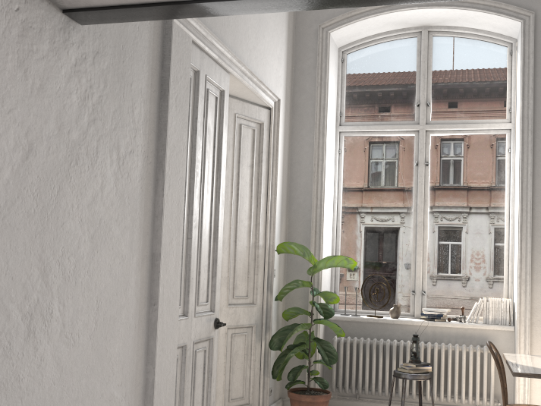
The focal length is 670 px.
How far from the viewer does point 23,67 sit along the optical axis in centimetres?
264

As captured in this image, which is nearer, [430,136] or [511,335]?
[511,335]

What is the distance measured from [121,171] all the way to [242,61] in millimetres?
1968

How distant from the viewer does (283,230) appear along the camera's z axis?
6.49 m

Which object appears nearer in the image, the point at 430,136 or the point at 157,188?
the point at 157,188

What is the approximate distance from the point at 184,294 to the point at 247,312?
1531mm

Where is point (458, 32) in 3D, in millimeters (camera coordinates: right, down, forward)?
(1907, -1728, 6857)

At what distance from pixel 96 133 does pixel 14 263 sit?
2.68 ft

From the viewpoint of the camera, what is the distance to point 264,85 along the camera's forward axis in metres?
5.67

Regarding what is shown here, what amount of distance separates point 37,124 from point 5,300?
0.71 meters

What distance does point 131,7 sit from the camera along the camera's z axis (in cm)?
278

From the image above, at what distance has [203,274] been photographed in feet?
15.1

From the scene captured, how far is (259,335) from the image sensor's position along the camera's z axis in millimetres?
5832

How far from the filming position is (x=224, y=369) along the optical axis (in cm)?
548

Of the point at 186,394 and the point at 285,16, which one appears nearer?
the point at 186,394

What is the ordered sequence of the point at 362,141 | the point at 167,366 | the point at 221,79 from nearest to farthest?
the point at 167,366, the point at 221,79, the point at 362,141

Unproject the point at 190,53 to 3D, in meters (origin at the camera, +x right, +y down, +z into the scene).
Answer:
(-0.50, -0.93, 4.23)

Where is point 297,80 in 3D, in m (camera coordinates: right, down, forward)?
(0.27, -1.22, 6.76)

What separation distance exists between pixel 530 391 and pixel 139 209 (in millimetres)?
4112

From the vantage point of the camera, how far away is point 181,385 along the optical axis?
4232 mm

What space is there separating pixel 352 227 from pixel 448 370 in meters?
1.72

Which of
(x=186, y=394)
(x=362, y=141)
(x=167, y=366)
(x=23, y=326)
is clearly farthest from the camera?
(x=362, y=141)

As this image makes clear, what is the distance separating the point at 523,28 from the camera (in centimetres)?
620
